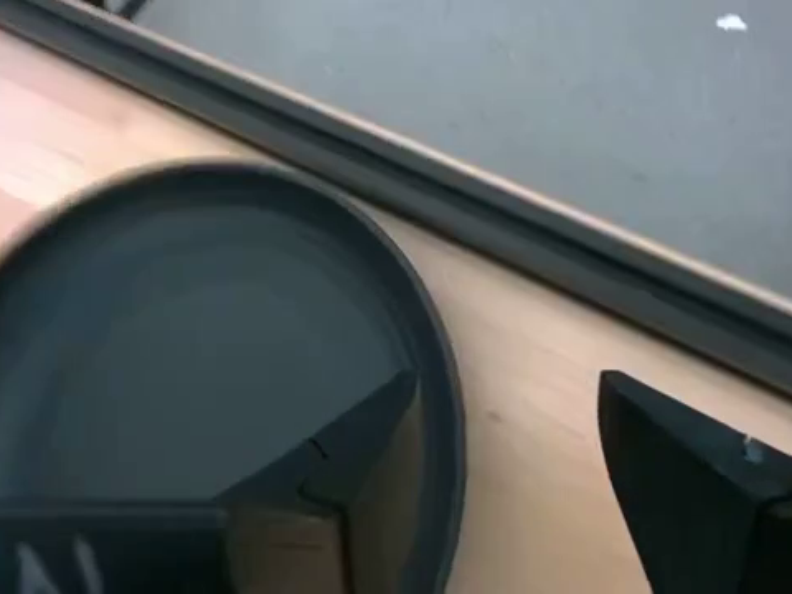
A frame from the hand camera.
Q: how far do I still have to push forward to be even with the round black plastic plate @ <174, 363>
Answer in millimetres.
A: 78 mm
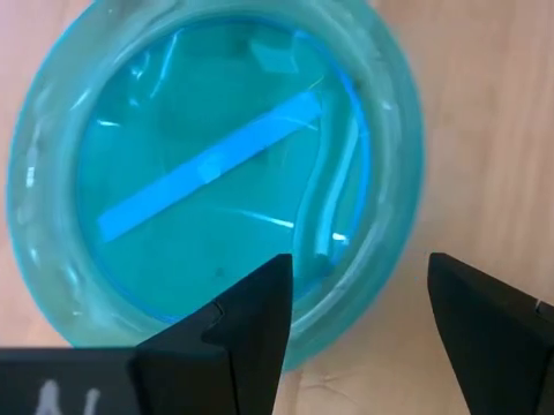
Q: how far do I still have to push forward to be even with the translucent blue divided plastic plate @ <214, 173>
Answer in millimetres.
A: 35 mm
